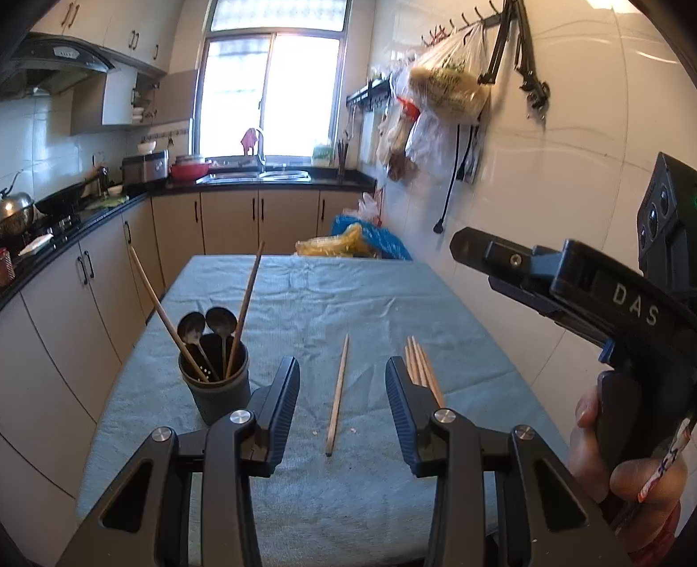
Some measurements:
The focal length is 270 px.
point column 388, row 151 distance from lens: 44.2 inches
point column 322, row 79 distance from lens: 68.6 inches
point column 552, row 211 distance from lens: 18.1 inches
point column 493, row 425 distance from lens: 13.0 inches
